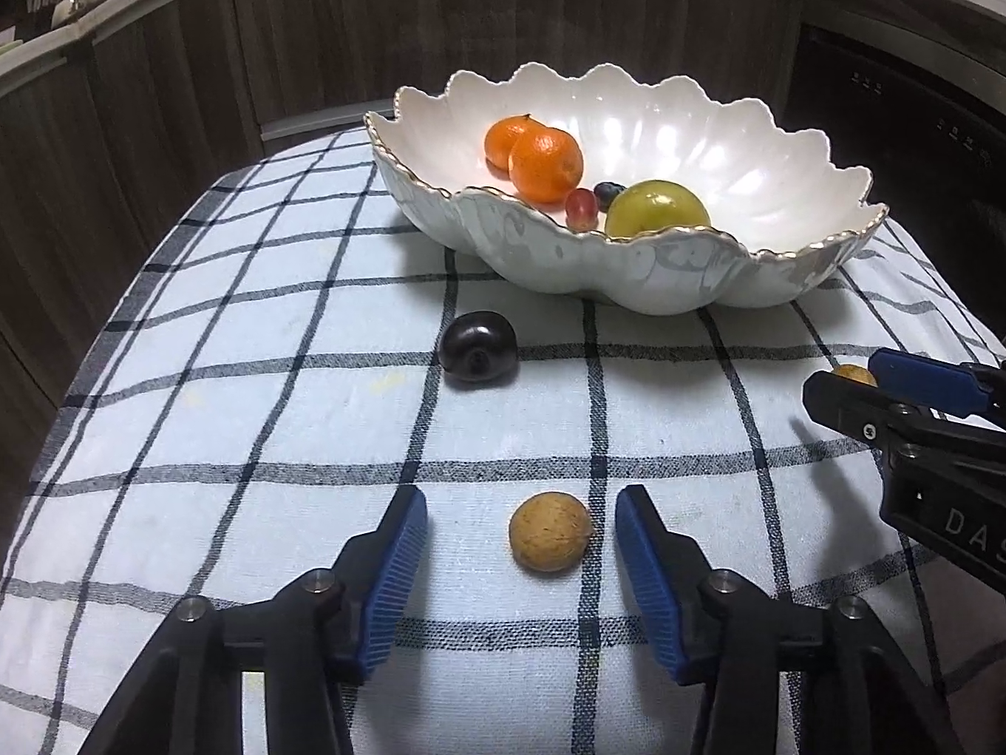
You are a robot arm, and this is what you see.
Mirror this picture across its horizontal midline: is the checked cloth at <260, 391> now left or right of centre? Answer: left
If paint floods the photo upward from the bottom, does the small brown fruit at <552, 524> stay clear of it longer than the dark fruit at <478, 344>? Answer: no
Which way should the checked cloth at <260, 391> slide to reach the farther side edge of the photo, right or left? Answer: right
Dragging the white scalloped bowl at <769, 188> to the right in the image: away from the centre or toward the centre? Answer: away from the centre
